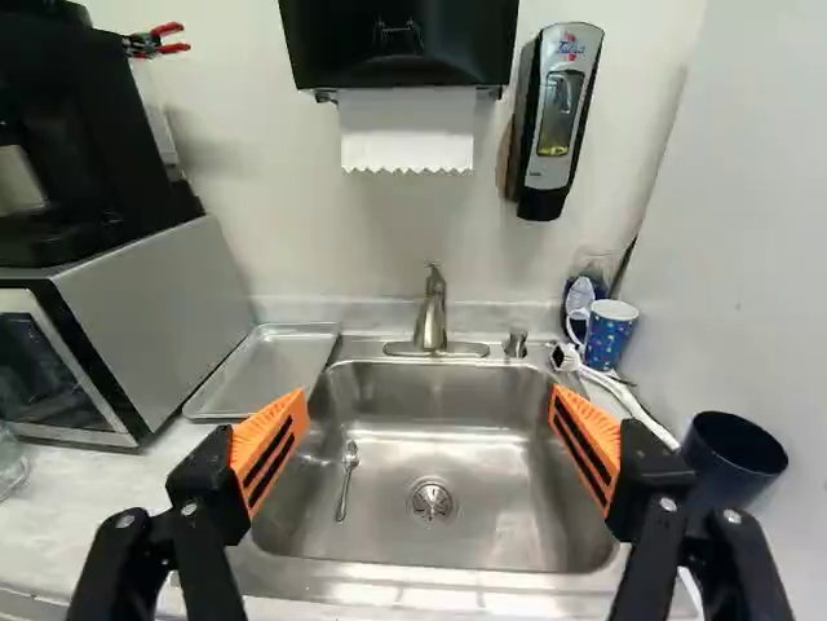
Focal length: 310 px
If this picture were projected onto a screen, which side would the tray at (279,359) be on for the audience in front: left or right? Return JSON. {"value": "left"}
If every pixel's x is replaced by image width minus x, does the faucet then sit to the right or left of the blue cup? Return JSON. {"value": "right"}
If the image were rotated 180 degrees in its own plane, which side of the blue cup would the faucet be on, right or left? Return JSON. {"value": "right"}
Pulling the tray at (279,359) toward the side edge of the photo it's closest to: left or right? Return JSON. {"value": "left"}
